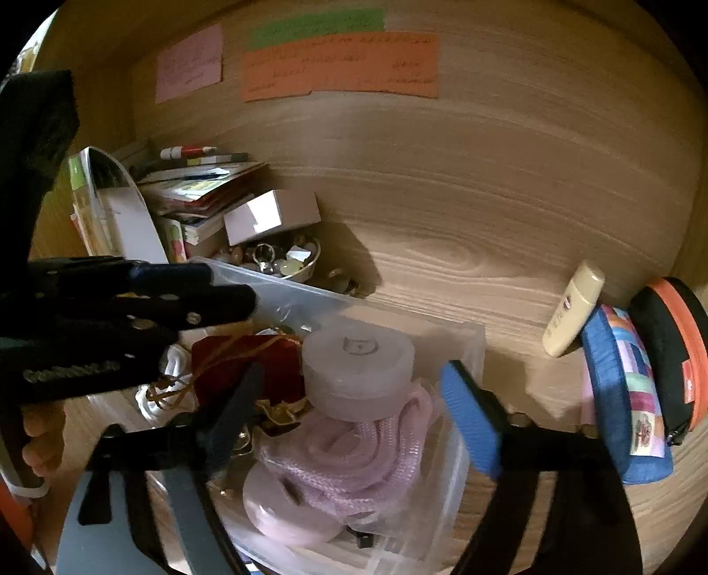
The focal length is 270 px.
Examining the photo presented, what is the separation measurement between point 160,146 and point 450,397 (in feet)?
1.519

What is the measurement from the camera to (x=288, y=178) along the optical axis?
0.894 ft

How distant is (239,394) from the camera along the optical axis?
0.089 meters

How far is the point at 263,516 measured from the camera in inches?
3.95

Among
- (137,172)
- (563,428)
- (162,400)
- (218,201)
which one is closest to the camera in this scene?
(162,400)

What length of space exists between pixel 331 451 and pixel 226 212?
0.237 m

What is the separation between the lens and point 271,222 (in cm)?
22.4

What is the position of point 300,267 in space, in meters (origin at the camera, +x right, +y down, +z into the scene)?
(-0.045, -0.024, 0.244)

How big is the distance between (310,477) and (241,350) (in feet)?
0.288

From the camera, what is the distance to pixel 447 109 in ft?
0.593

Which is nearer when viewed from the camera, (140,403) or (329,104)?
(140,403)

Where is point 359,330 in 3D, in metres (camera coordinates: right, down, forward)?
(0.006, 0.022, 0.164)

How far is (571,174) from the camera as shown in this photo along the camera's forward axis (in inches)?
6.45

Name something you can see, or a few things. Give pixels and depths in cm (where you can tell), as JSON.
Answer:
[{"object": "cream squeeze bottle", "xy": [573, 309], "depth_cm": 18.8}, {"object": "clear plastic storage box", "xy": [460, 349]}, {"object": "blue patchwork pouch", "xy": [628, 398]}, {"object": "coiled pale pink rope", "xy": [354, 455]}, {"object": "wood-grain desk", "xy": [464, 221], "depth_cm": 23.4}, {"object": "frosted round lidded jar", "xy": [358, 367], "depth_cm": 13.5}]

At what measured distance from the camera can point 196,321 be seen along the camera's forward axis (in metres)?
0.097

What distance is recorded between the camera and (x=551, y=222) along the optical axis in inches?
7.76

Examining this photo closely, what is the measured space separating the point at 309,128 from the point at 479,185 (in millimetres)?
170

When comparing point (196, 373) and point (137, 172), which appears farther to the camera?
point (137, 172)
